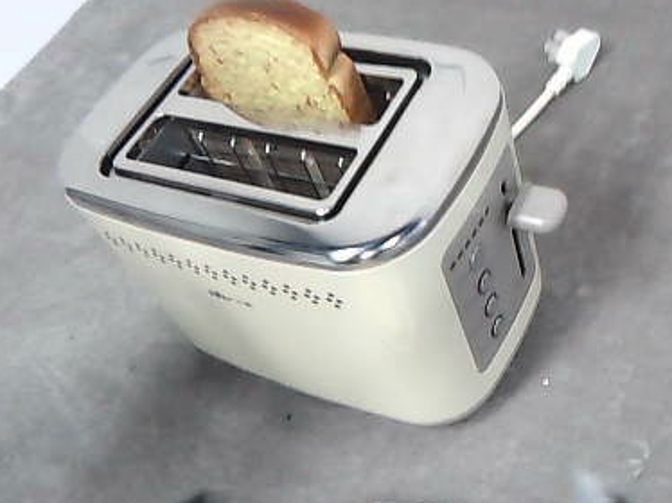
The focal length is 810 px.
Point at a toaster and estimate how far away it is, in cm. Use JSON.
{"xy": [349, 263], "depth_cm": 37.9}
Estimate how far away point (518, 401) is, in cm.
51.7
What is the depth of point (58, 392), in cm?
62.3
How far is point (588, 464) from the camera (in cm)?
48.1
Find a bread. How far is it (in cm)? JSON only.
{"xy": [270, 58], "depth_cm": 44.6}
